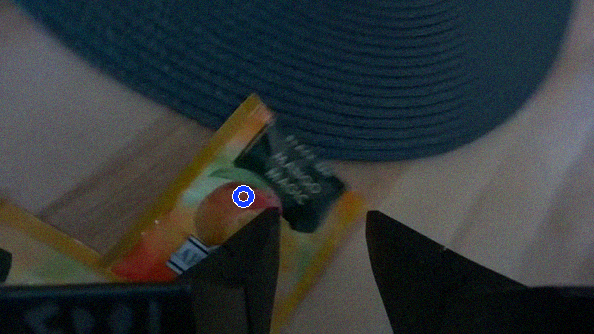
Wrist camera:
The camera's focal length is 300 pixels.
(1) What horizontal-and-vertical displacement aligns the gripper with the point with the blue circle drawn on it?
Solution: 30 mm left / 9 mm up
